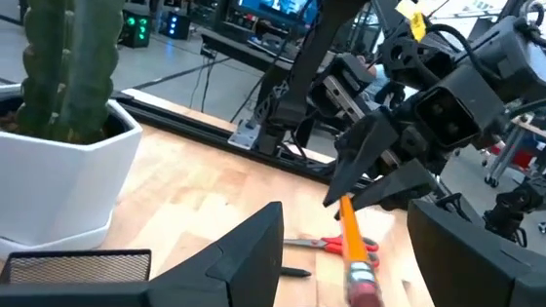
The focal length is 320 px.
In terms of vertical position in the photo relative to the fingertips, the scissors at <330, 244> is further down.
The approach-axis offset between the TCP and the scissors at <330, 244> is 321 millimeters.
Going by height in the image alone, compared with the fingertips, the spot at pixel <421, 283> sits lower.
